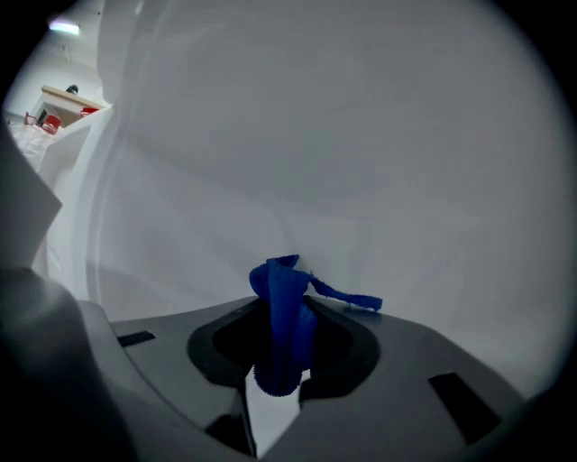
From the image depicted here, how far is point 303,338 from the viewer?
7.6 cm

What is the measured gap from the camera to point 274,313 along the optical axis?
0.083 metres

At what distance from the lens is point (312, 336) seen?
75 millimetres

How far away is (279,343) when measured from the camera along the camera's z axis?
7.8 centimetres

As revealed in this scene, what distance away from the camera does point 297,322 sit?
0.080 meters

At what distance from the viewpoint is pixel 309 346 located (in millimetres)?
74

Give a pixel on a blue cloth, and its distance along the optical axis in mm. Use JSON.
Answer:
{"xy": [284, 306], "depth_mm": 83}

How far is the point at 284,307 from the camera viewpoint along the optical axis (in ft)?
0.272

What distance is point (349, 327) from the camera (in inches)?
2.23
